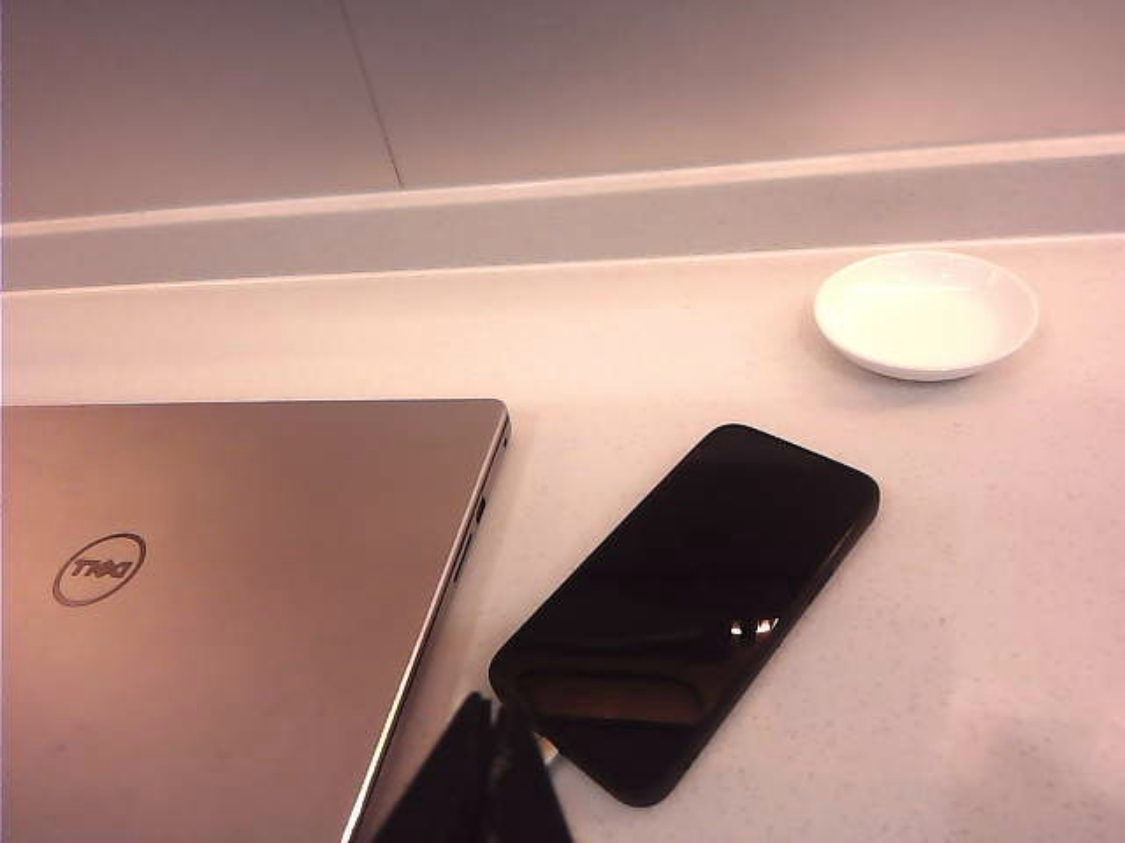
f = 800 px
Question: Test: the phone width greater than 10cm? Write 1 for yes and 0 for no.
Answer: 0

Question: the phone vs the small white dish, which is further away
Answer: the small white dish

